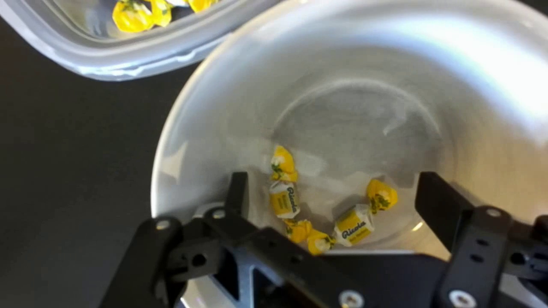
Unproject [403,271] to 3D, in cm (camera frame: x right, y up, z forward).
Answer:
(3.6, -3.3, 8.8)

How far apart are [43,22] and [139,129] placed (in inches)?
2.86

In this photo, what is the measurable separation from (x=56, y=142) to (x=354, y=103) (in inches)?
7.26

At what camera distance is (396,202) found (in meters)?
0.181

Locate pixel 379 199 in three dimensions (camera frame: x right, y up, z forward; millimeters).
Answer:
(59, -25, 178)

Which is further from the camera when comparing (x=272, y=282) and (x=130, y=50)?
(x=130, y=50)

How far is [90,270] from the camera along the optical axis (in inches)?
8.84

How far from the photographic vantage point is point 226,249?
0.364 feet

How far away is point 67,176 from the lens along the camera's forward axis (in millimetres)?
205

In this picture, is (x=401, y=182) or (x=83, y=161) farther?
(x=83, y=161)

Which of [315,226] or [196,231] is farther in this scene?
[315,226]

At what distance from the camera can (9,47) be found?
18.4 centimetres

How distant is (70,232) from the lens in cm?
21.7

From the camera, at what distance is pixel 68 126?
19.5 cm

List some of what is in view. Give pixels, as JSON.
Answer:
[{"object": "white bowl", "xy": [214, 107]}, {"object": "clear plastic tub", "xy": [128, 63]}]

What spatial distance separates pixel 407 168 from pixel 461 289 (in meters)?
0.112

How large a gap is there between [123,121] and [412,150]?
0.170 m

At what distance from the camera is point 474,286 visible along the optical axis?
7.2cm
